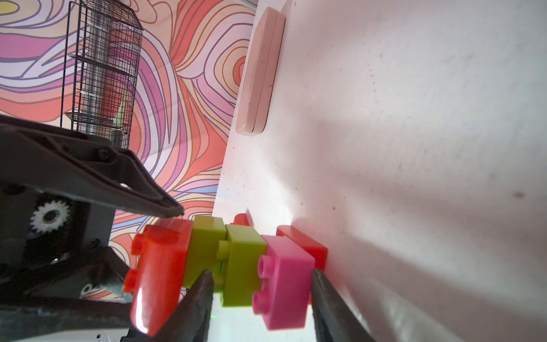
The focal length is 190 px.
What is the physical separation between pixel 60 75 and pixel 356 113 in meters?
0.717

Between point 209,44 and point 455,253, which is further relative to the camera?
point 209,44

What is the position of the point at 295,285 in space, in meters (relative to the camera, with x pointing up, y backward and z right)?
(-0.048, -0.085, 0.014)

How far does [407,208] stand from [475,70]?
47 millimetres

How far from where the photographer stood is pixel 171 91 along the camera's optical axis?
57.9cm

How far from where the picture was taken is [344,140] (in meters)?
0.112

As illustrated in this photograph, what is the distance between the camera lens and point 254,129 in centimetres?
27.8

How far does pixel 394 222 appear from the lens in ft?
0.260

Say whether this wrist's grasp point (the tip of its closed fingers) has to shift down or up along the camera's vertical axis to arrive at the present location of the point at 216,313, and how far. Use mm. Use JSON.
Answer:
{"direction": "down", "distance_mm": 186}

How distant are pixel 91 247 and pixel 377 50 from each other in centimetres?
21.2

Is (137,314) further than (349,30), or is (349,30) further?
(349,30)

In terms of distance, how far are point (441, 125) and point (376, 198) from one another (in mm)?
36

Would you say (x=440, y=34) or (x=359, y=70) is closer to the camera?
(x=440, y=34)

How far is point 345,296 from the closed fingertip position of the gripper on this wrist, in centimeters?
4.2

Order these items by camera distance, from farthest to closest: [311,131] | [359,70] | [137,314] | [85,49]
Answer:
[85,49], [311,131], [359,70], [137,314]

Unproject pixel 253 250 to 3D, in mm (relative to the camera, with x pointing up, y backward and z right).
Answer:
(-38, -96, -5)

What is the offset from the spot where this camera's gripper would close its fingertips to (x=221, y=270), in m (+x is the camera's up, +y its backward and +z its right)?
(0.003, -0.003, -0.023)

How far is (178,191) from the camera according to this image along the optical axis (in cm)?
64.0

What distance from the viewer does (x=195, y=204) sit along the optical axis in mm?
668

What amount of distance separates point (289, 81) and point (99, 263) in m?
0.219

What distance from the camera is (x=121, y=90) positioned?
0.518 metres

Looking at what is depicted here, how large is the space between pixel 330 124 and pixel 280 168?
0.254 feet

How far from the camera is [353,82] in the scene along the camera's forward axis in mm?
113

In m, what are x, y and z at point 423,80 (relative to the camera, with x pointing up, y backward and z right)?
(0.033, -0.075, 0.062)

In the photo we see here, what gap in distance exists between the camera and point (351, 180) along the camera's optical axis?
10.4 cm

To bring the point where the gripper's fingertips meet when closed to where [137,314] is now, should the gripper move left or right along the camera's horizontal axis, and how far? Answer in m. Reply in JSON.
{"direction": "left", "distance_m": 0.056}

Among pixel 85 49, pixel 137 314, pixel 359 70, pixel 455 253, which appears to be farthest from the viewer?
pixel 85 49
